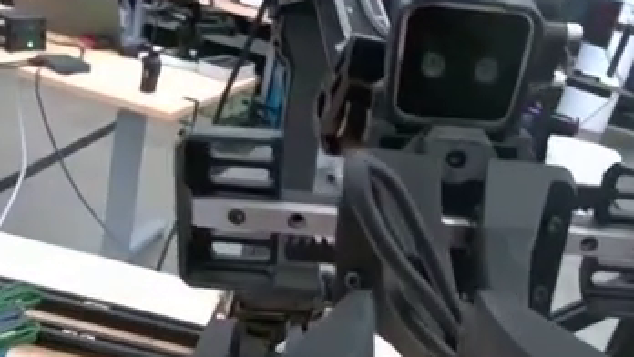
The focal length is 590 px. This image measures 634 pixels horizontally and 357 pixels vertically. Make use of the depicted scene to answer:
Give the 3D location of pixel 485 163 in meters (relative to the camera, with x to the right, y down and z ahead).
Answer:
(0.056, -0.005, 0.194)

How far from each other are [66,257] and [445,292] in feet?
2.35

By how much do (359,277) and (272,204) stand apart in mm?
43

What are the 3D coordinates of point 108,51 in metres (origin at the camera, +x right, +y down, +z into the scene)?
(-0.690, -0.419, 2.081)

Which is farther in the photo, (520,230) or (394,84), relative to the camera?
(394,84)

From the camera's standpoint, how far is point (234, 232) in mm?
209

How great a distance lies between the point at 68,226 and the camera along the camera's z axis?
250.2cm

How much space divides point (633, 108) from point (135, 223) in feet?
13.68

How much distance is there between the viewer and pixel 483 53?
0.20 m

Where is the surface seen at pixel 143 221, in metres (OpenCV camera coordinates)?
(-0.702, 0.179, 2.481)

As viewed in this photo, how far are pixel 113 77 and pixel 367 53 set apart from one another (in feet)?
5.41

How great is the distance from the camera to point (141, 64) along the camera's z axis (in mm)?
2011

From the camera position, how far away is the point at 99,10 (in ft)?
6.78

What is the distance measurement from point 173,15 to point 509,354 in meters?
2.50

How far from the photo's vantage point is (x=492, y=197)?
0.17 m

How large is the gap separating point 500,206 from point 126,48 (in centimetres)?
210.7

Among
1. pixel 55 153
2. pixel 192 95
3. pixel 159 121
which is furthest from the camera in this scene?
pixel 55 153

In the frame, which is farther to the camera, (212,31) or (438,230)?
(212,31)

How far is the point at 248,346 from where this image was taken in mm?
592

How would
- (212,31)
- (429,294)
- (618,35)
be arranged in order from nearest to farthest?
(429,294), (212,31), (618,35)

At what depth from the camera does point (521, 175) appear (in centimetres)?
17.6

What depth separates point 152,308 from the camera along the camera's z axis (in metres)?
0.70

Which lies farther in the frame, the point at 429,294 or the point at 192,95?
the point at 192,95
